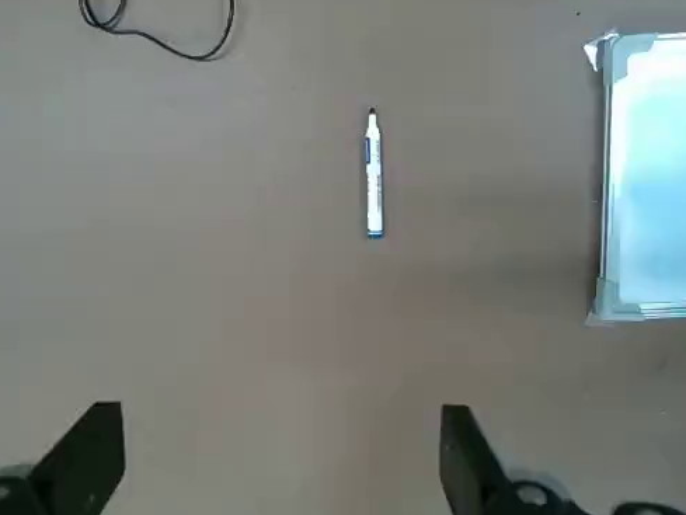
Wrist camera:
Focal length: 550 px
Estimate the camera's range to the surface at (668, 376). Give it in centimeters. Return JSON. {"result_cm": 62.6}
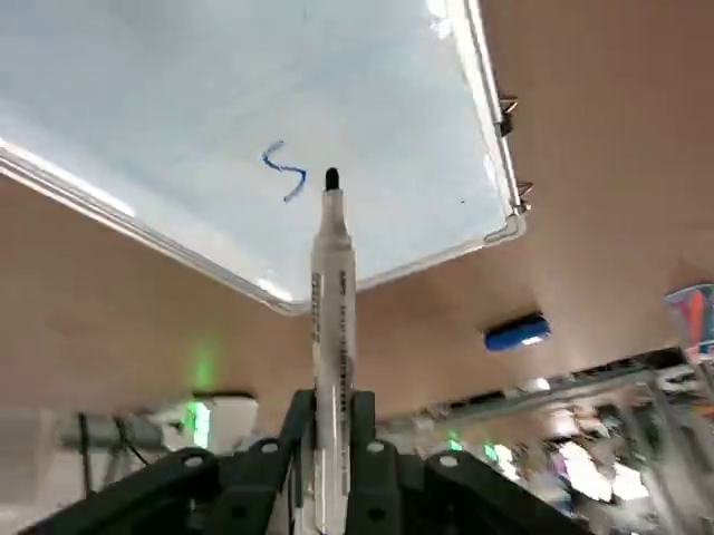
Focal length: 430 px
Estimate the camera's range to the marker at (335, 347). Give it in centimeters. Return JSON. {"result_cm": 13.5}
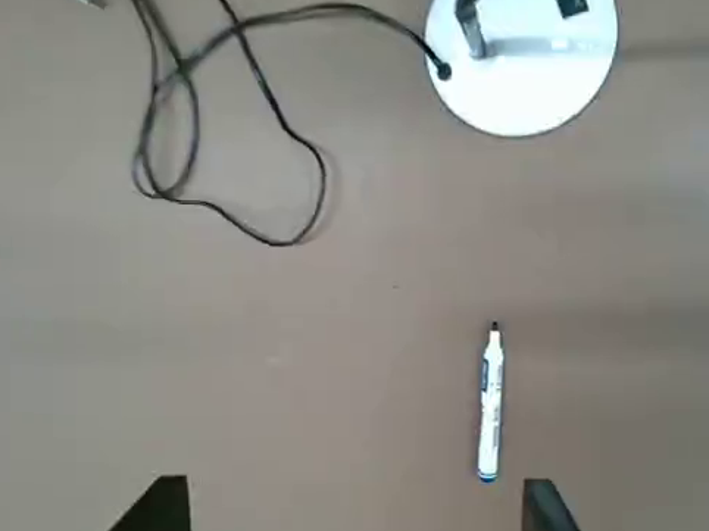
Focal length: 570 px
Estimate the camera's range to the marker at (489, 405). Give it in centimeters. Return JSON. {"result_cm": 45.8}
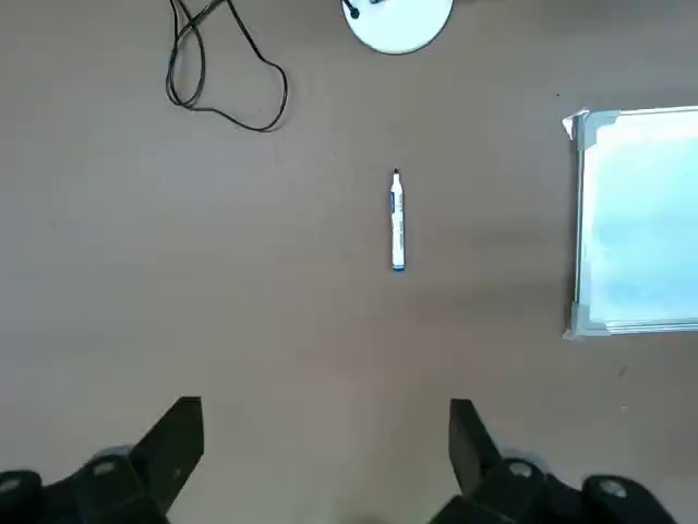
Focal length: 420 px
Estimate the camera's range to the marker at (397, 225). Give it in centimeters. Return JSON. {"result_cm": 57.1}
